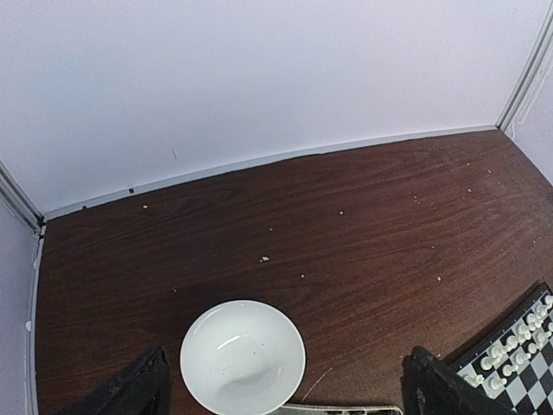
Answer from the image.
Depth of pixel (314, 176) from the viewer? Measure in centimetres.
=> approximately 49 cm
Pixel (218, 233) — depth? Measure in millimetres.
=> approximately 410 mm
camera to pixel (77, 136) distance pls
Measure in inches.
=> approximately 14 in
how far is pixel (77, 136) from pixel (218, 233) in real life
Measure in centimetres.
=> approximately 27 cm
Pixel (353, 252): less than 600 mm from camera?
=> yep
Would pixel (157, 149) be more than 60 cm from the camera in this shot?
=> nope
